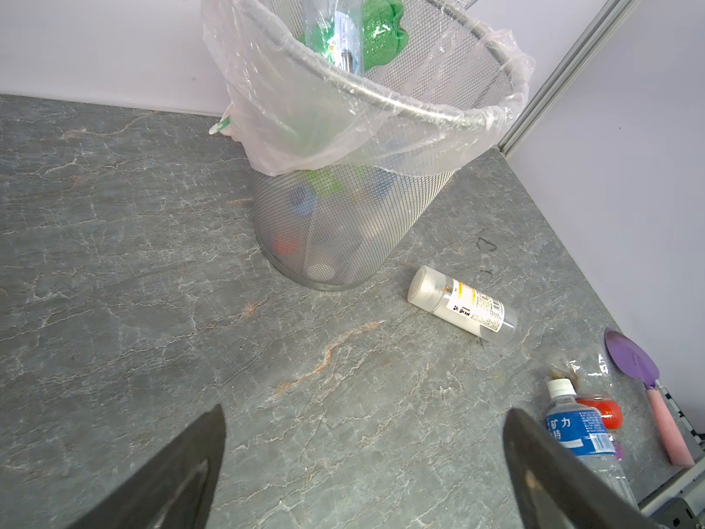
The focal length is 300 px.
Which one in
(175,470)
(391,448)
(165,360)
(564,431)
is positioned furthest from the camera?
(564,431)

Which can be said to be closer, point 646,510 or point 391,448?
point 391,448

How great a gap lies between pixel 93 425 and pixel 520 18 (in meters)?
0.878

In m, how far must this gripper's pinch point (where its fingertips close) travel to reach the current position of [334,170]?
0.202

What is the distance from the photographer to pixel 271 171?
0.263 m

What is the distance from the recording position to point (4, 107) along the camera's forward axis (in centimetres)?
42.2

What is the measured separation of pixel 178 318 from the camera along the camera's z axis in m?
0.352

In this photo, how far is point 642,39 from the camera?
580mm

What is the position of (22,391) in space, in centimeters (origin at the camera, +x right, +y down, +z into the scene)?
(-30.5, 10.9, 28.1)

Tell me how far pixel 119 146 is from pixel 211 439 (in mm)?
518

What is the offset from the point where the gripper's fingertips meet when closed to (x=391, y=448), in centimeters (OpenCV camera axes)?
(4.5, 15.1, 25.4)

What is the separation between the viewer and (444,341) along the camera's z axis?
443mm

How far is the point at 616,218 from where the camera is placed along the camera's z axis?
0.651 m

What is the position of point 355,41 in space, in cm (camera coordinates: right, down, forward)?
(0.4, -22.4, 31.7)

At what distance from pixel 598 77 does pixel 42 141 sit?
1035mm

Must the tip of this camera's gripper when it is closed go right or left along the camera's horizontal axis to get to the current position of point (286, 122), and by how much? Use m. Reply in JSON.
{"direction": "left", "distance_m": 0.049}

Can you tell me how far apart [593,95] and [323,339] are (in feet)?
2.593

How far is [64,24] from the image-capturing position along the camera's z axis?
409mm

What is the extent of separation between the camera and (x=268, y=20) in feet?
0.616

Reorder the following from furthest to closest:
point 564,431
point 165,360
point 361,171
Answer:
1. point 564,431
2. point 165,360
3. point 361,171

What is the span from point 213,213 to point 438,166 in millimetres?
336

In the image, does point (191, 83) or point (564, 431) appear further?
point (191, 83)

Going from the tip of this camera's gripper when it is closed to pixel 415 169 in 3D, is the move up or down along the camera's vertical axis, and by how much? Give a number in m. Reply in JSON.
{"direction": "up", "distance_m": 0.122}

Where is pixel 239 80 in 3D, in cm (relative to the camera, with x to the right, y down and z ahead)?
(-8.2, -12.5, 21.5)

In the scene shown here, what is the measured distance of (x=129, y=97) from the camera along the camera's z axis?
0.494 m

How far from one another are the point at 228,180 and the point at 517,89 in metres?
0.407

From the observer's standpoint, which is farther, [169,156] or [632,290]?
[632,290]
